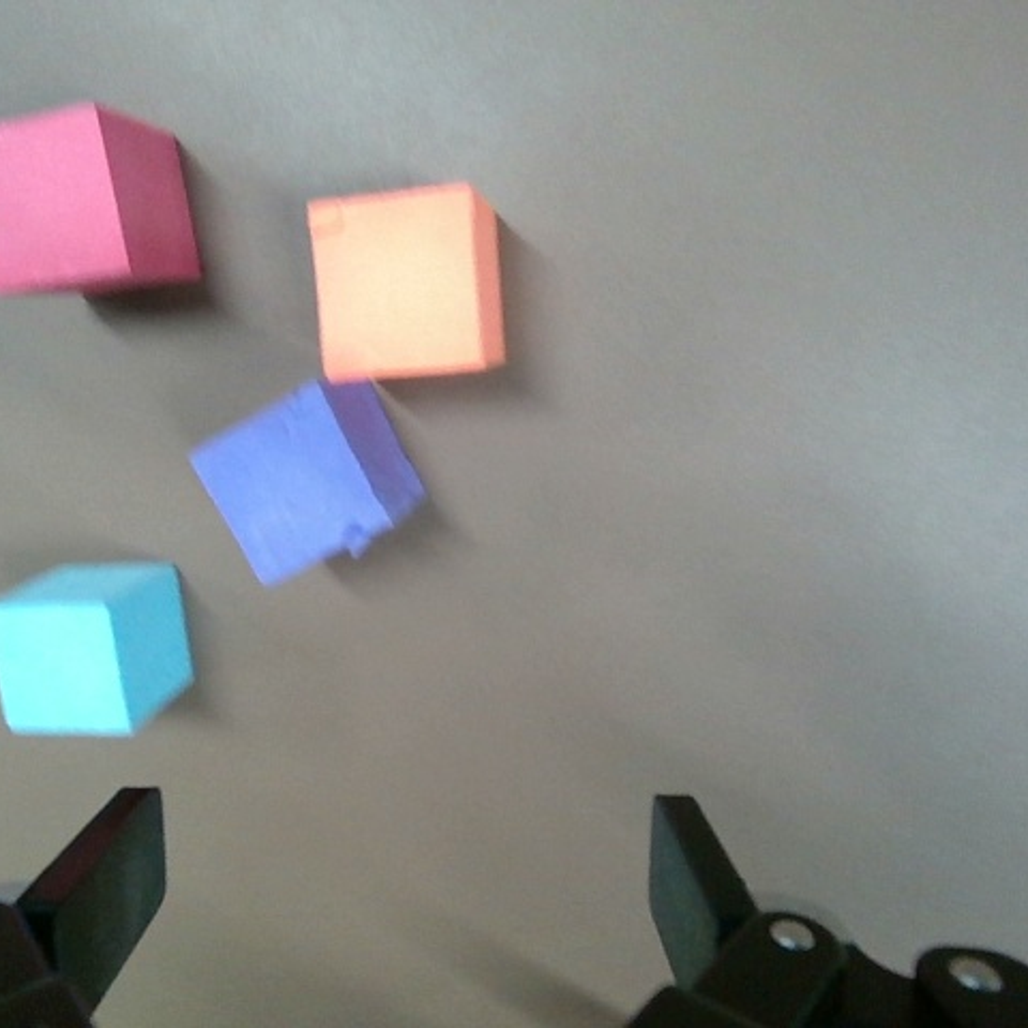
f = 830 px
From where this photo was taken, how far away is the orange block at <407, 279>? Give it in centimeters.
29.3 cm or so.
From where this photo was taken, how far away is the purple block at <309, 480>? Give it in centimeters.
31.6 cm or so.
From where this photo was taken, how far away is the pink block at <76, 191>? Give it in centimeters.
30.5 cm or so.
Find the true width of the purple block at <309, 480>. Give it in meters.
About 0.079 m.
